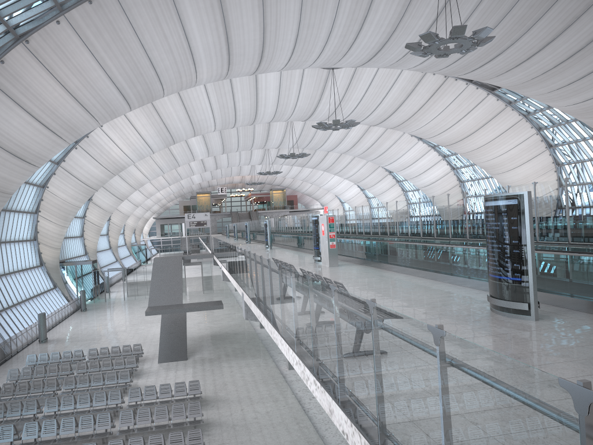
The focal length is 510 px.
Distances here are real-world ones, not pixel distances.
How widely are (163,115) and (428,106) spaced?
2414 centimetres

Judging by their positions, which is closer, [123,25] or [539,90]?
[123,25]

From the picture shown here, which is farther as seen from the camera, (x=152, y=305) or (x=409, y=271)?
(x=152, y=305)

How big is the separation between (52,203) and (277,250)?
898 inches

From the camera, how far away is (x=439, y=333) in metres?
2.54

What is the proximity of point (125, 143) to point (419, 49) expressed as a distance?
92.8 feet

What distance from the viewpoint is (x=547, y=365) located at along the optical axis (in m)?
5.31

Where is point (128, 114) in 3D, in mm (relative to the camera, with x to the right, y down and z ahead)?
(-13413, -8611, 40945)

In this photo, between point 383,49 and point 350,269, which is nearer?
point 350,269

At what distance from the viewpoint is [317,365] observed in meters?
5.26

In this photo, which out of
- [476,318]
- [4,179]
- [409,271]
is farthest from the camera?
[4,179]

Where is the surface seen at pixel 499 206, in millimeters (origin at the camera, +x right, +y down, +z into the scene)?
(3097, -243, 7837)

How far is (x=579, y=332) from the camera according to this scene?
21.6 feet

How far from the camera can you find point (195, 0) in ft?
79.4

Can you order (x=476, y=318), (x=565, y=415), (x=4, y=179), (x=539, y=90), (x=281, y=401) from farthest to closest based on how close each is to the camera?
1. (x=539, y=90)
2. (x=4, y=179)
3. (x=281, y=401)
4. (x=476, y=318)
5. (x=565, y=415)

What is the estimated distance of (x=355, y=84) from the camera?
1780 inches

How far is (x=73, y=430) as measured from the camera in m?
16.1

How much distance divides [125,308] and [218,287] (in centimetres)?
1303

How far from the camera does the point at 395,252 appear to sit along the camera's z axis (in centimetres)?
1533

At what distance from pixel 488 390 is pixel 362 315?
1.60 meters

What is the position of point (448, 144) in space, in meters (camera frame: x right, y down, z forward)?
(16.09, -8.24, 54.35)

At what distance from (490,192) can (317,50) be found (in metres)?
20.5

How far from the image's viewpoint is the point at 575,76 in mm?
33355
